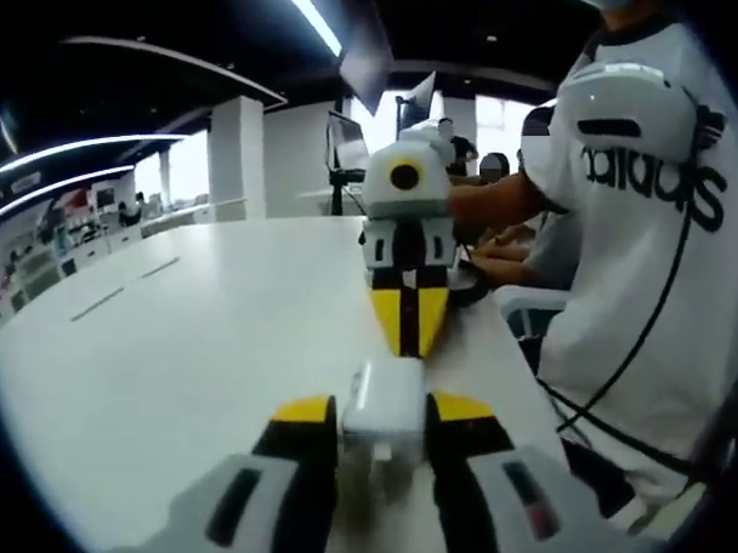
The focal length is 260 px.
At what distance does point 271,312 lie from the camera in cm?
24.5

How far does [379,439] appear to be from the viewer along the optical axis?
8.6cm

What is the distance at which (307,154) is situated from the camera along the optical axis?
4.713 m

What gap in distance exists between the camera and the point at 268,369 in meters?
0.166

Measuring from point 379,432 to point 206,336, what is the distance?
19.3cm

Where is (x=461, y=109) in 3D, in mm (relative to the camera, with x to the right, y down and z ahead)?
(1756, -3223, 3911)

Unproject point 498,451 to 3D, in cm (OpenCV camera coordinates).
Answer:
(4.0, 5.6, 5.9)

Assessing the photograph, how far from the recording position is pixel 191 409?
0.121 m

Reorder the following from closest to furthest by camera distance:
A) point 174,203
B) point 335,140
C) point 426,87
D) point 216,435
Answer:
point 216,435 → point 335,140 → point 426,87 → point 174,203

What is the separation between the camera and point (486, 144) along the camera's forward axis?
4097 mm

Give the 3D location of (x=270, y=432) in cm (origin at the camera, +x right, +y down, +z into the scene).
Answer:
(-3.7, 5.7, 7.6)

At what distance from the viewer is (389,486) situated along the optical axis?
0.284 feet

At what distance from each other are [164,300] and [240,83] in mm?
4593

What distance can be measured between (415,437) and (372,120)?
5.173 m

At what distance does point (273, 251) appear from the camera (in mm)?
457

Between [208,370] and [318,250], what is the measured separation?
1.046ft

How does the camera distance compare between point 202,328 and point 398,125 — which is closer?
point 202,328

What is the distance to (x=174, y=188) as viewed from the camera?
15.319ft

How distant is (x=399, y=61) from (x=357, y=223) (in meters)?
3.976

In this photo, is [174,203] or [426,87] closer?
[426,87]

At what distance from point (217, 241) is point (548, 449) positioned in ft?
2.336

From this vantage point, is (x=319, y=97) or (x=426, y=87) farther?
(x=319, y=97)

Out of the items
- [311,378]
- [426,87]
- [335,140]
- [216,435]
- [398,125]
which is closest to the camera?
[216,435]
